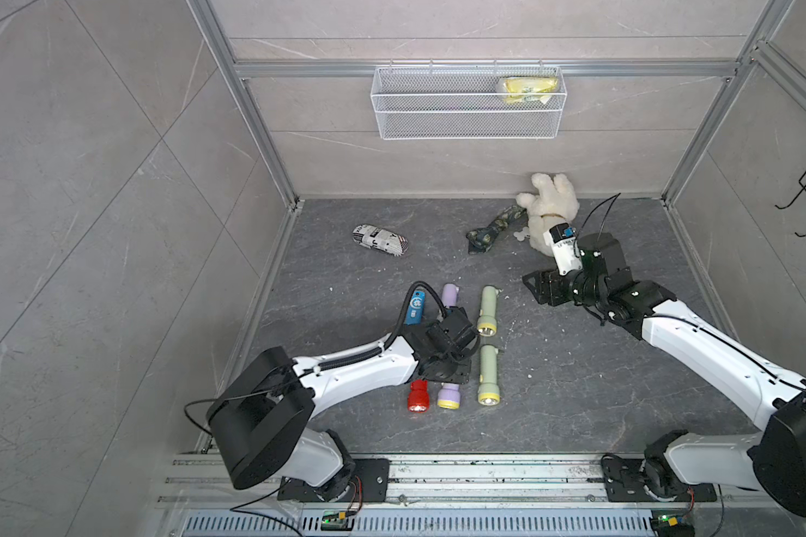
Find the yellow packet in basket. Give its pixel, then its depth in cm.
(521, 89), 86.3 cm
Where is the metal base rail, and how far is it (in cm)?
(431, 496), 74.4 cm
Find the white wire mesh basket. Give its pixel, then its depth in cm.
(496, 103), 91.3 cm
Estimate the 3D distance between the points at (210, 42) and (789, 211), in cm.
129.3
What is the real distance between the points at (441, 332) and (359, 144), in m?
0.656
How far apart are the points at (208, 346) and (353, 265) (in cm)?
37.1
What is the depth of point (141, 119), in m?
0.701
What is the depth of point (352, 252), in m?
1.102
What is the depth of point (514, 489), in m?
0.744
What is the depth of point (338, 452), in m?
0.631
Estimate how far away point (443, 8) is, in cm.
84.9
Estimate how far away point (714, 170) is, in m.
1.072
